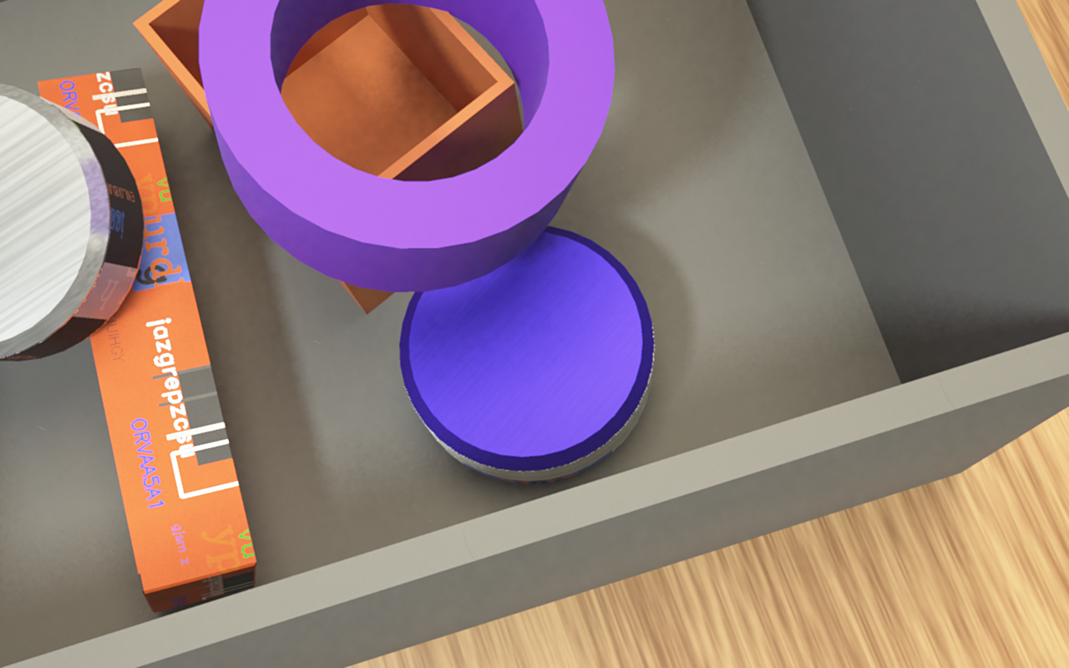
depth of the box located at column 162, row 380
Answer in cm.
39.4
Give me the range from the camera to the can located at column 532, row 361. Answer in cm.
39.8
Which is further off, the point at column 473, row 608 or the point at column 290, row 293?
point at column 290, row 293
